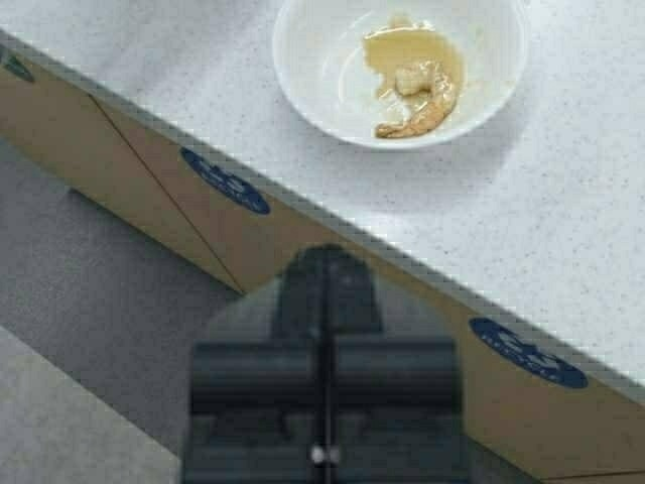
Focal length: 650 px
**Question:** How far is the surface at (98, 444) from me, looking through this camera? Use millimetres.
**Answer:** about 1200 mm

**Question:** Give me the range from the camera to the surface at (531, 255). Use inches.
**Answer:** about 14.1 in

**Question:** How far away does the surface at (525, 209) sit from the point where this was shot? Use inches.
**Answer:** about 14.4 in

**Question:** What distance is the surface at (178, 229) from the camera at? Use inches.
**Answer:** about 37.8 in

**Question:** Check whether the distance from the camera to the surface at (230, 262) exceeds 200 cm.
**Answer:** nope

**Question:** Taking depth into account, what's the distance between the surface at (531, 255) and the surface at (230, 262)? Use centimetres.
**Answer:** about 65.6 cm

